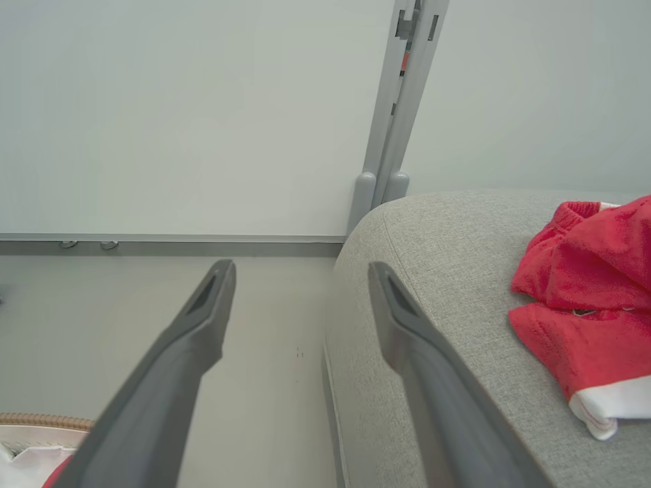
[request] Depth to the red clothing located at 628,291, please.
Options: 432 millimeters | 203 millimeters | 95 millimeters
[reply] 203 millimeters
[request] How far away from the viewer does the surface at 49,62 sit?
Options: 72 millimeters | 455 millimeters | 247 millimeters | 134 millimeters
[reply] 455 millimeters
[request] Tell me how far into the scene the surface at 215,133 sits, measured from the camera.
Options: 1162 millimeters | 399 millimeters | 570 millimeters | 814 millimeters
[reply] 570 millimeters
